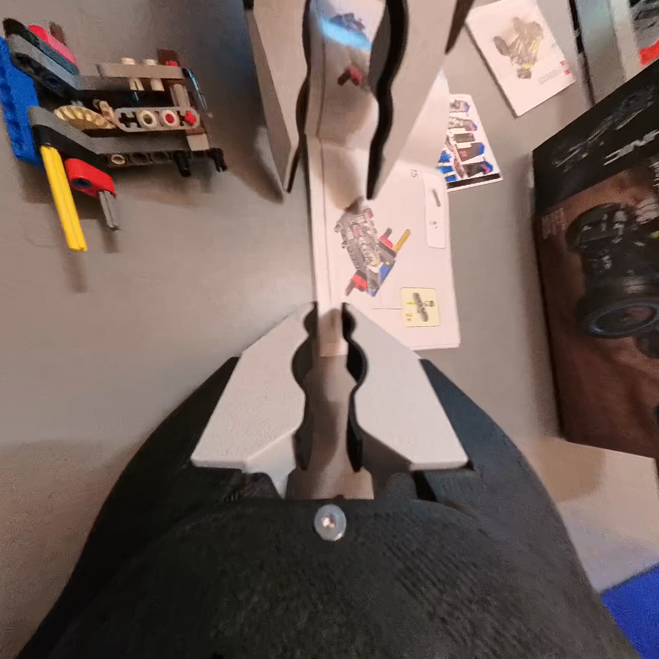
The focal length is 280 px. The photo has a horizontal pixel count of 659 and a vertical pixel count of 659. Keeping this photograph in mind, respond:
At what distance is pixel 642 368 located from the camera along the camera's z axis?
0.580 feet

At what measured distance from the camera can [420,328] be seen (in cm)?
18.1

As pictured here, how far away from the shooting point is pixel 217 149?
12.9cm

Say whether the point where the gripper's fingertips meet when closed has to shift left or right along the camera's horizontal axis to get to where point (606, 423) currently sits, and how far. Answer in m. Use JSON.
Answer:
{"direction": "right", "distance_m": 0.192}

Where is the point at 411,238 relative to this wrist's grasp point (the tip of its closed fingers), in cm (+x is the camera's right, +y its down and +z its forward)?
(5.5, -4.7, 3.4)

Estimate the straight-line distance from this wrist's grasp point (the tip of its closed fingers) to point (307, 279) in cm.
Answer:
1.9

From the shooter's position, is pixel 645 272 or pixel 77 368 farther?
pixel 645 272

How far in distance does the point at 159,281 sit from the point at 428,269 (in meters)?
0.160

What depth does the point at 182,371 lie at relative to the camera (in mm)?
126

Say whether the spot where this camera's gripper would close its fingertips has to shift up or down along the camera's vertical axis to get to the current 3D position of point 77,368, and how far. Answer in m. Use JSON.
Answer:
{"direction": "down", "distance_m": 0.030}

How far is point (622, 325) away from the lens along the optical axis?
0.186 m

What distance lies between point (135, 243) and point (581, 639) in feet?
0.567

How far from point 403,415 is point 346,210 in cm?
13.6

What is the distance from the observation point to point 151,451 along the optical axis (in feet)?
0.214

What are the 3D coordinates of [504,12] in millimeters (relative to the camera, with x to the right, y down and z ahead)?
(173, -313, 273)

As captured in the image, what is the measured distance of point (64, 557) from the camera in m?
0.103

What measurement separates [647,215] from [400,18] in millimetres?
196

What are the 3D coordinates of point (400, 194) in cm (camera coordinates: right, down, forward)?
(4.8, -9.2, 18.8)

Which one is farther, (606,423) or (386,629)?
(606,423)

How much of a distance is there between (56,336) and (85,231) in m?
0.046

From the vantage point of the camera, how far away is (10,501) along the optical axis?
0.326ft

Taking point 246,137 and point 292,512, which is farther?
point 246,137

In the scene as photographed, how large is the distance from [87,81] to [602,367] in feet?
1.092

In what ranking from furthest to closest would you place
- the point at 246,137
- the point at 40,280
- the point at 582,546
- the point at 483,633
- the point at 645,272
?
the point at 582,546
the point at 645,272
the point at 246,137
the point at 40,280
the point at 483,633

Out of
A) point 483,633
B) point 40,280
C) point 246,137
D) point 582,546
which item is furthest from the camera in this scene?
point 582,546

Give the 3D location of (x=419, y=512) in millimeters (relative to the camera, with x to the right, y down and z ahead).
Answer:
(17, 34, 51)

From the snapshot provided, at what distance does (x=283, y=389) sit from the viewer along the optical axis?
82 mm
